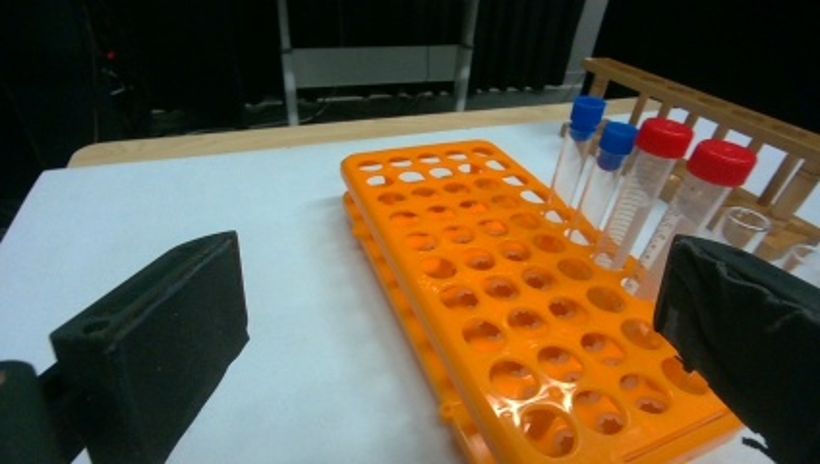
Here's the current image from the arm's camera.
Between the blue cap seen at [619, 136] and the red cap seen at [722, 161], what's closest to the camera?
red cap
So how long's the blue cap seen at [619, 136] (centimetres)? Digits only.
2.1
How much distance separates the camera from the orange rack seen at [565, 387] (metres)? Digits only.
0.158
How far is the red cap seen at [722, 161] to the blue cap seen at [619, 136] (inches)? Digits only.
1.8
